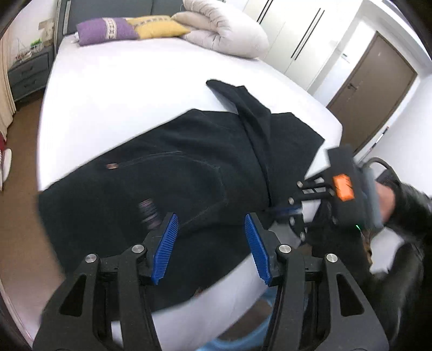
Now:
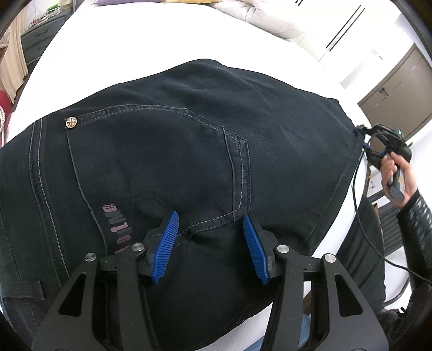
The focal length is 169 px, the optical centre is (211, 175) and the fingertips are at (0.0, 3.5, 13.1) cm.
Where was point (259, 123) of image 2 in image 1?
[228, 154]
